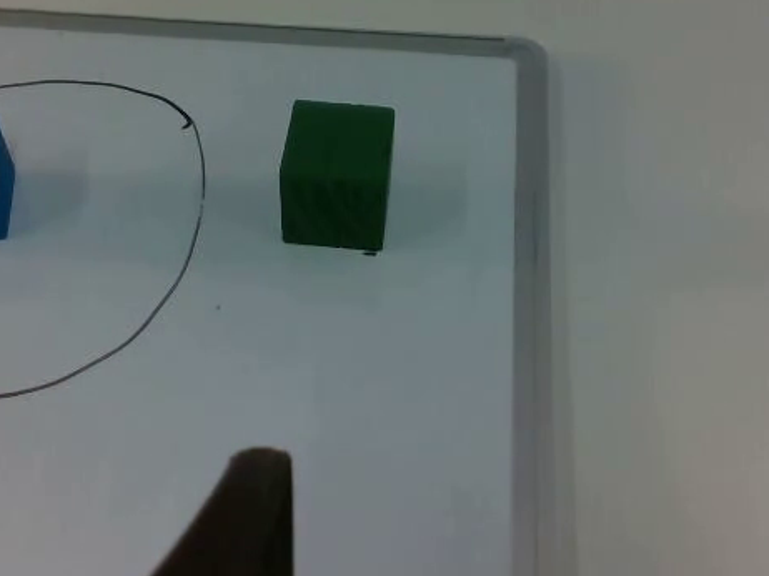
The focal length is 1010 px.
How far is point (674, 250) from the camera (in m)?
0.489
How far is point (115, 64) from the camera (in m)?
0.581
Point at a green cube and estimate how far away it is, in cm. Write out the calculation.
Pixel: (340, 145)
Endpoints: (328, 245), (342, 104)
Apparent span = √((342 − 328)² + (245 − 104)²) = 142 px
Actual span ≈ 6.7 cm
Depth = focal length × actual span ÷ apparent span = 1010 × 6.7 ÷ 142 = 47.7 cm
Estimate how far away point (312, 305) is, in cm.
46.4
